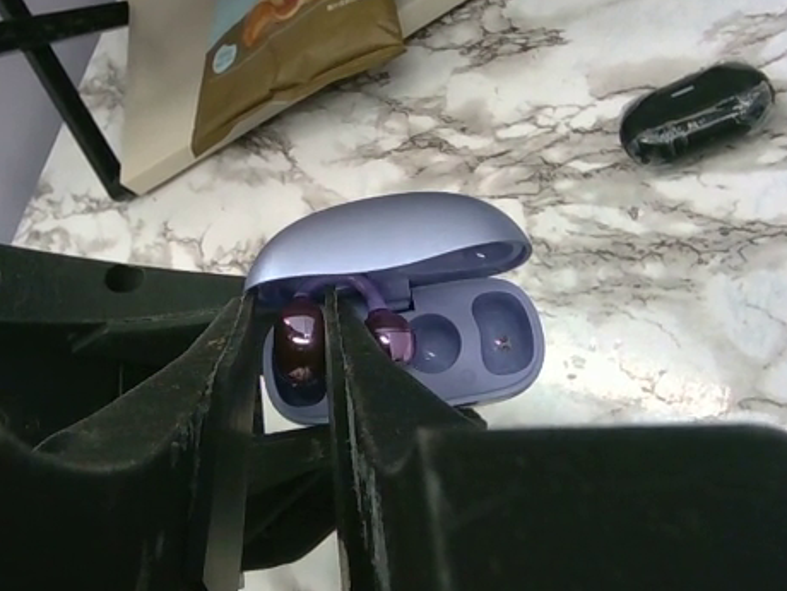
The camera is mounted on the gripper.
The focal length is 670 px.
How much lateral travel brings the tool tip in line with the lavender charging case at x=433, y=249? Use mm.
Maybe 29 millimetres right.

